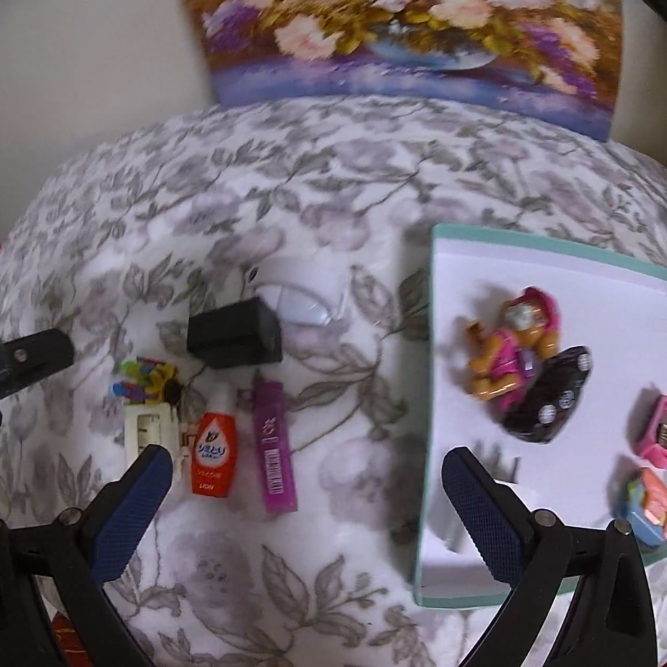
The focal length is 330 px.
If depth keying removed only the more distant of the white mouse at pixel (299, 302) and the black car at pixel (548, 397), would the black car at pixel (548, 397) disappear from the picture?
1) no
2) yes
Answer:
1
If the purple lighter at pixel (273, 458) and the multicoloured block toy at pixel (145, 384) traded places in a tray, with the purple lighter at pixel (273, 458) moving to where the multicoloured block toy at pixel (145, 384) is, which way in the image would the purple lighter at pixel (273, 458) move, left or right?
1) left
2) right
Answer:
1
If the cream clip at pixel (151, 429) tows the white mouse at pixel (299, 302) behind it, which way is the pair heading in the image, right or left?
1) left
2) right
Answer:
1
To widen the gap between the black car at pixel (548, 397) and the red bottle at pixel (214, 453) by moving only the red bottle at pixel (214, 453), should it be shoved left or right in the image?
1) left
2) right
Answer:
1
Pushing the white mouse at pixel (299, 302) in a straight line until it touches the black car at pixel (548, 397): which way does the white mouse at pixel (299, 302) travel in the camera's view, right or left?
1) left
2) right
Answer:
2
